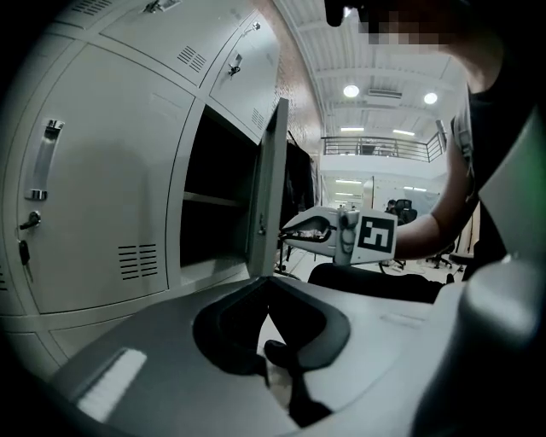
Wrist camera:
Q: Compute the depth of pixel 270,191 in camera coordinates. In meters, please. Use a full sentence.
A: Looking through the camera, pixel 270,191 is about 0.272 m away.
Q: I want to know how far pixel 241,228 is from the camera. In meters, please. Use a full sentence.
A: The distance from the camera to pixel 241,228 is 0.474 m.
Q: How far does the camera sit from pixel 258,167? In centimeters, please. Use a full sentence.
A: The camera is separated from pixel 258,167 by 37.1 cm.
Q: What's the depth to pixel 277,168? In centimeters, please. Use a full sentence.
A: The distance between the lens and pixel 277,168 is 25.9 cm.
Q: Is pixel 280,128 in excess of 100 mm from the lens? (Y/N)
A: Y
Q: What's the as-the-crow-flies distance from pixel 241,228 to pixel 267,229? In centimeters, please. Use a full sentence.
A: A string stretched from pixel 241,228 to pixel 267,229 would measure 22.4 cm.
